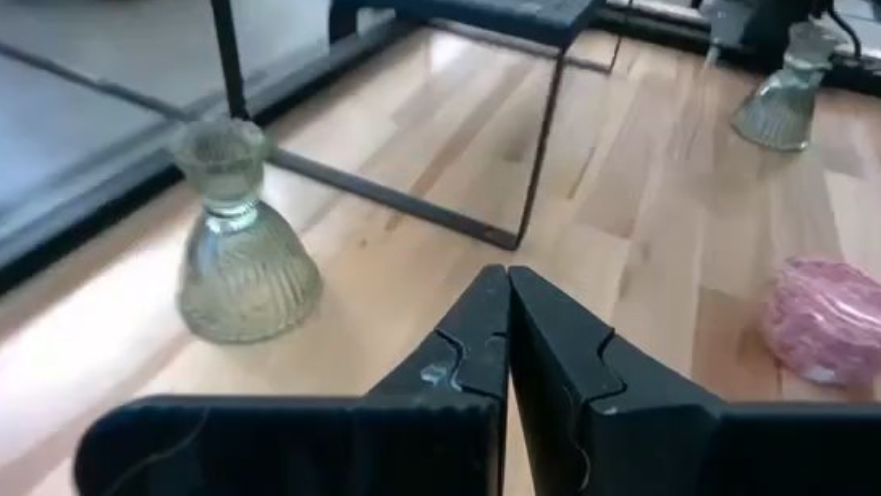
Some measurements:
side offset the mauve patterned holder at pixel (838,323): 16.1cm right
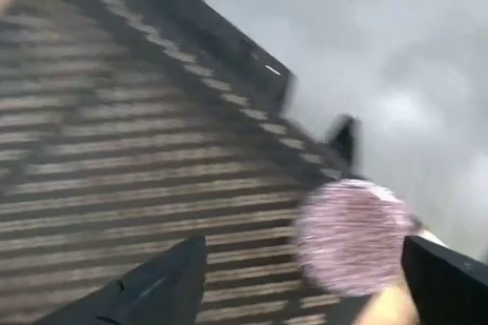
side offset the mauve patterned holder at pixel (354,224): 3.1cm right
